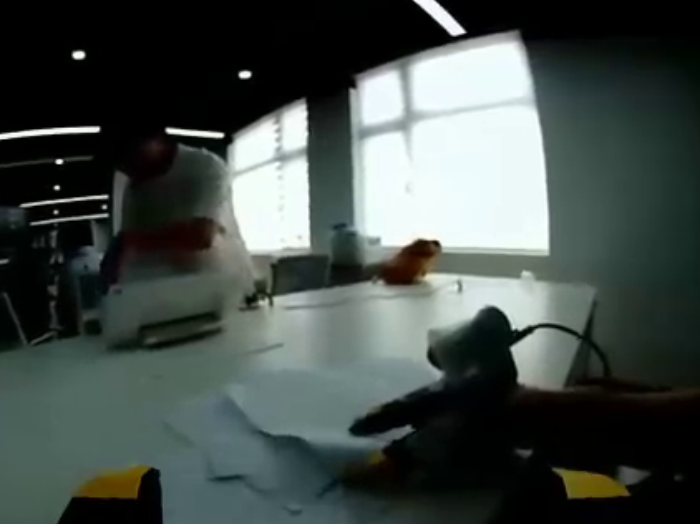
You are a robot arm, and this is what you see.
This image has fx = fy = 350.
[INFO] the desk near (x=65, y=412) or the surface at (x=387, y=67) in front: desk near (x=65, y=412)
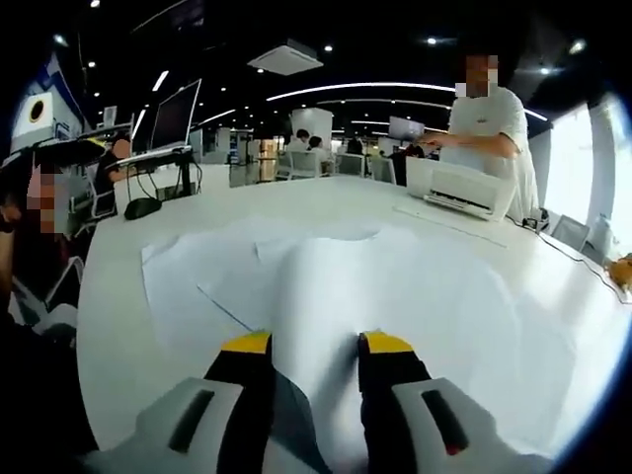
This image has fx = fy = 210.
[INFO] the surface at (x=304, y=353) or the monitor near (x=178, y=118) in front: surface at (x=304, y=353)
